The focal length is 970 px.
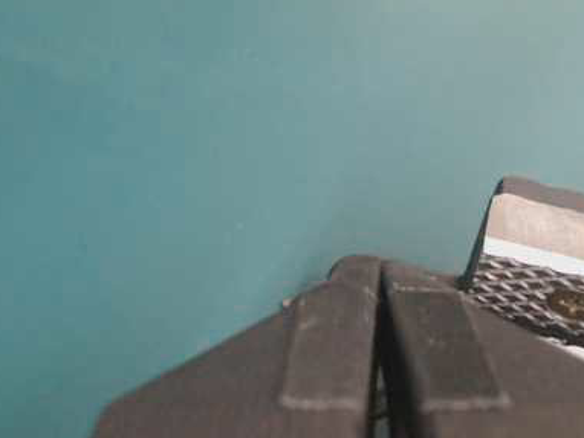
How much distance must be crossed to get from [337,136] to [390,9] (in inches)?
2.42

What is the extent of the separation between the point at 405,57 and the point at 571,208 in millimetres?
118

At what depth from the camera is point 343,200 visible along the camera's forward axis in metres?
0.271

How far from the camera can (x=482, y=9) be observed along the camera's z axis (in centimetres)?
32.6

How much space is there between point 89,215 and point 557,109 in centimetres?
14.6

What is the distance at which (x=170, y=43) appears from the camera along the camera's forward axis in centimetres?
30.4

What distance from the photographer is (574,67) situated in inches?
12.29

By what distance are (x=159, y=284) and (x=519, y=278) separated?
9.6 centimetres

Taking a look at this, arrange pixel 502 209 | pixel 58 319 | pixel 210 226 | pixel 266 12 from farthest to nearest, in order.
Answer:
pixel 266 12
pixel 210 226
pixel 58 319
pixel 502 209

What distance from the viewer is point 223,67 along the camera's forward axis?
0.981 ft

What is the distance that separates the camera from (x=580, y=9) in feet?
1.084

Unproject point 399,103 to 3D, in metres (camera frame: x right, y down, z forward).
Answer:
(0.033, -0.035, 0.296)

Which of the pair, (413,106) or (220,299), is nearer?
(220,299)

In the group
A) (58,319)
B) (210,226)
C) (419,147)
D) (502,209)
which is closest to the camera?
(502,209)

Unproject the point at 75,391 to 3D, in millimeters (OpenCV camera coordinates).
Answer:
(-50, 40, 229)

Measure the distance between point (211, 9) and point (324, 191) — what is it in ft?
0.265

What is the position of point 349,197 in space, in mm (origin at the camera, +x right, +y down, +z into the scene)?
(16, -6, 272)

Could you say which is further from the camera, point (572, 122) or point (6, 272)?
point (572, 122)

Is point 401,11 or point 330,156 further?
point 401,11

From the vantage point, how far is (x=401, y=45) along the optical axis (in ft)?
1.025

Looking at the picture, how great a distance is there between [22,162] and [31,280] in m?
0.039

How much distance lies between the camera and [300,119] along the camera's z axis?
28.9 centimetres

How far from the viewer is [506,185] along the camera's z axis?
21.1cm
